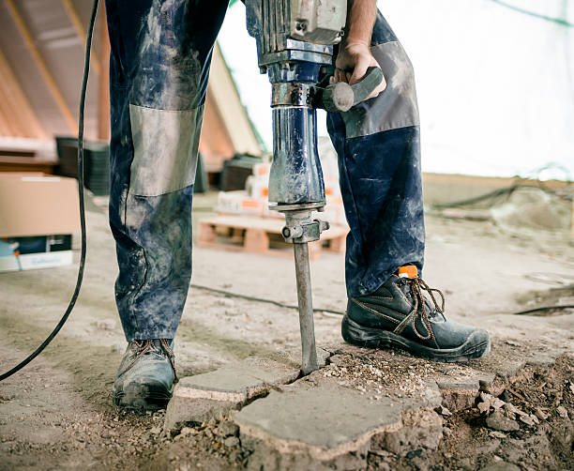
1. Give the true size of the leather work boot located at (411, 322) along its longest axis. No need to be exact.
It measures roughly 32 cm.
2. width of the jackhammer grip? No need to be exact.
Close to 5 cm.
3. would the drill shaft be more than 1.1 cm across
Yes.
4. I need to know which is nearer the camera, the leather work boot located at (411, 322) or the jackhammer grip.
Going with the jackhammer grip.
